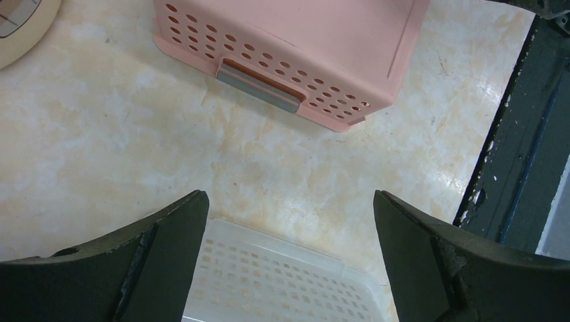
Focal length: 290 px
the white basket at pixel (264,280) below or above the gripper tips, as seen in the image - below
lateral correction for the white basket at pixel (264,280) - left
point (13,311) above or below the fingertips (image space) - below
